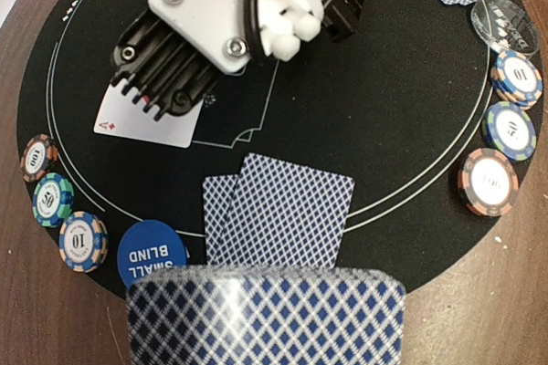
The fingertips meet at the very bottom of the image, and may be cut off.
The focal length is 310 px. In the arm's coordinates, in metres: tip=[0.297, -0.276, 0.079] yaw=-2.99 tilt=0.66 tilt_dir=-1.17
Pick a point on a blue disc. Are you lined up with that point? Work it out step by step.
Blue disc: at (151, 247)
Where the gripper would land if lowered vertically: (267, 357)
Offset right in the image ≈ -0.081 m
Offset up in the image ≈ 0.039 m
Image right, in the arm's axes = (cos(yaw), sin(yaw)) = (cos(-2.99), sin(-2.99)) = (-0.989, -0.151)
Image up, in the arm's axes = (-sin(yaw), cos(yaw)) = (0.151, -0.989)
Move = offset right × image right + offset up × image up = -0.081 × (-0.989, -0.151) + 0.039 × (0.151, -0.989) = (0.086, -0.026) m
Goal = tip + move = (0.297, -0.276) + (0.086, -0.026) = (0.383, -0.302) m
Distance to move = √(0.086² + (-0.026)²) = 0.090 m
Lined up (within 0.02 m)? 0.090 ≥ 0.02, so no
